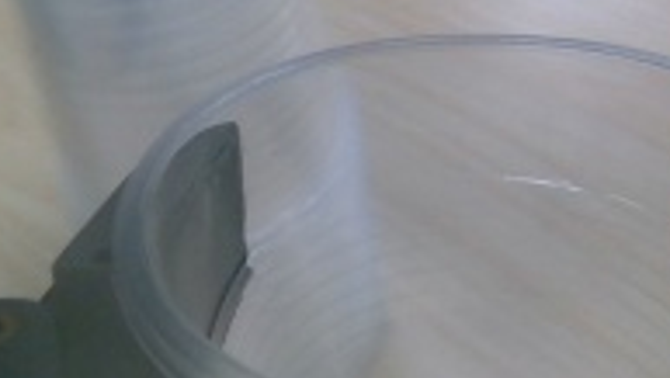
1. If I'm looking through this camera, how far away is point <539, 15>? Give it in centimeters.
about 33.9 cm
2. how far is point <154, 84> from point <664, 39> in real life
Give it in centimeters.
about 26.0 cm
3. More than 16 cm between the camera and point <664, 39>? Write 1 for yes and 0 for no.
1
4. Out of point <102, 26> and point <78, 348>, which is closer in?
point <78, 348>
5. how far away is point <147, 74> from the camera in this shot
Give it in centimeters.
about 13.2 cm
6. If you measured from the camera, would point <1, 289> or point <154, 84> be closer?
point <154, 84>
